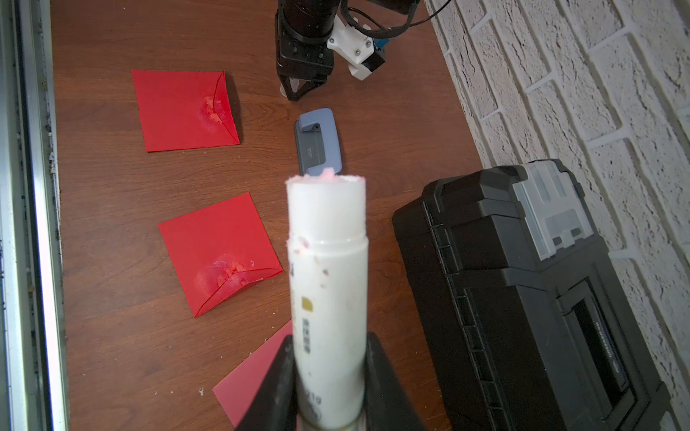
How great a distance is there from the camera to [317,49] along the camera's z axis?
292 mm

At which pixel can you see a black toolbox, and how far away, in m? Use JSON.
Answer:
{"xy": [523, 299], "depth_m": 0.243}

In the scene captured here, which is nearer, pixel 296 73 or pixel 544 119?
pixel 296 73

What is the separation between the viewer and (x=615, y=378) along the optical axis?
0.827ft

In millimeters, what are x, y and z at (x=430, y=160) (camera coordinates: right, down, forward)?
(196, -97, 486)

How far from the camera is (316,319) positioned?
0.220 feet

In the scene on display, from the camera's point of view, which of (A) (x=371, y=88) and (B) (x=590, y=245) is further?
(A) (x=371, y=88)

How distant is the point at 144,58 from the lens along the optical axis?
316mm

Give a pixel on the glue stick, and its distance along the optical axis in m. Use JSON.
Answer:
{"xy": [329, 279], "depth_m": 0.064}

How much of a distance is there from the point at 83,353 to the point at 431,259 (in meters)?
0.396

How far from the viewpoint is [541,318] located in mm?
240

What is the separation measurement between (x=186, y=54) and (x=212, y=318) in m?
0.333

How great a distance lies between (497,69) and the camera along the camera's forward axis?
20.16 inches

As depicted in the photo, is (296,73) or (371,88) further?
(371,88)

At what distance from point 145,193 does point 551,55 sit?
676 mm

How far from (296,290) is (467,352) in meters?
0.322

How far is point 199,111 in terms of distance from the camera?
326 mm

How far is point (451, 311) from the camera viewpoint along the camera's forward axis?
0.315m

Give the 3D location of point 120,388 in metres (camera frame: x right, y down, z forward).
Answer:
(-0.209, 0.162, 0.238)
